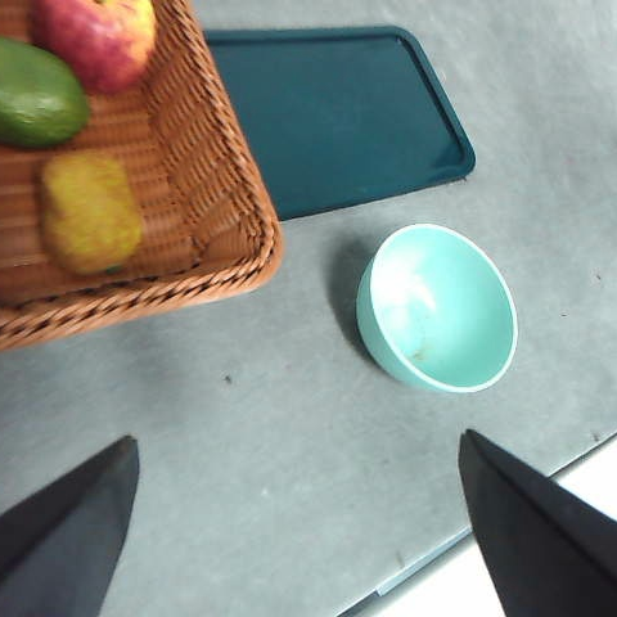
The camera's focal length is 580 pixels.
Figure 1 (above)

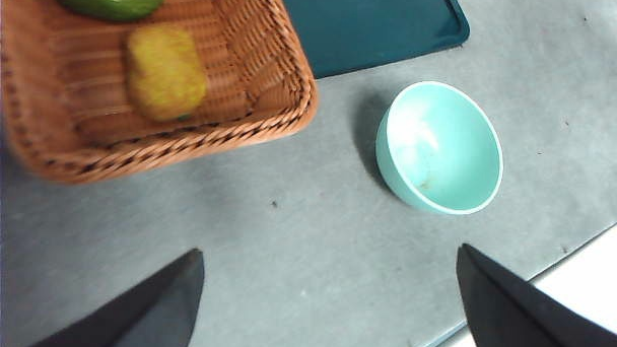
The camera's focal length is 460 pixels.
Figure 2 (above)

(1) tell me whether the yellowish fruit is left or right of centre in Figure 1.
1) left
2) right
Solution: 1) left
